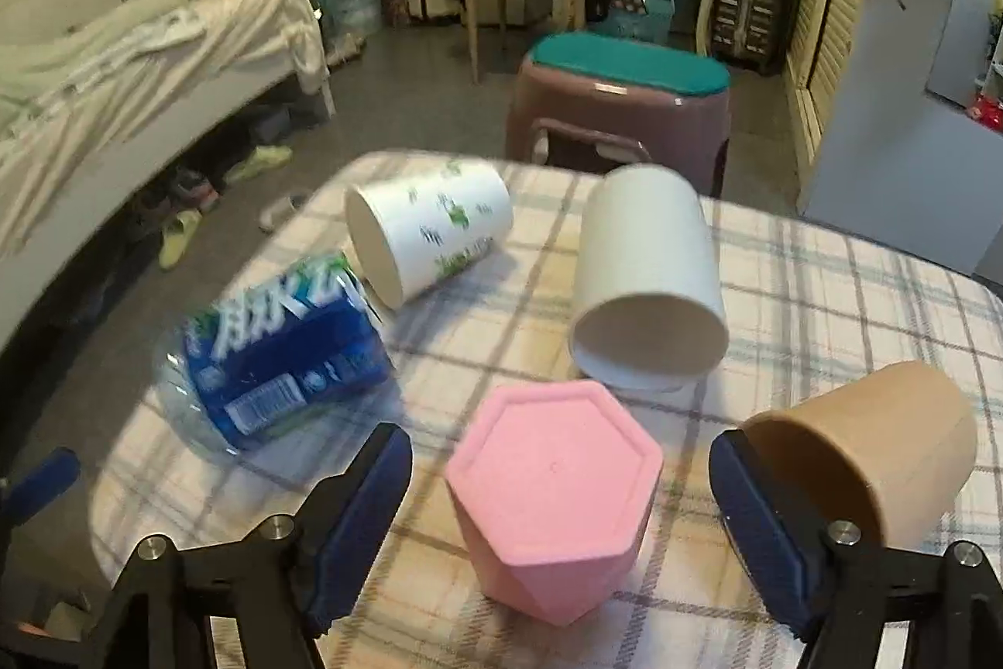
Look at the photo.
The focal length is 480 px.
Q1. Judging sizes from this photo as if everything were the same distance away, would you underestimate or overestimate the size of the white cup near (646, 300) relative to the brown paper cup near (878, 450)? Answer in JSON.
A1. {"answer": "underestimate"}

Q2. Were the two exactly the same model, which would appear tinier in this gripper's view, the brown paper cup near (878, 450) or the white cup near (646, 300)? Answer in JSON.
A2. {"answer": "the white cup"}

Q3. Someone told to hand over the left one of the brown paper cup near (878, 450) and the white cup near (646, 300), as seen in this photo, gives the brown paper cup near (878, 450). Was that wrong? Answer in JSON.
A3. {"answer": "yes"}

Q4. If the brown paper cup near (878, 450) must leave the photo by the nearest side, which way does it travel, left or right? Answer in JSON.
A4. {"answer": "right"}

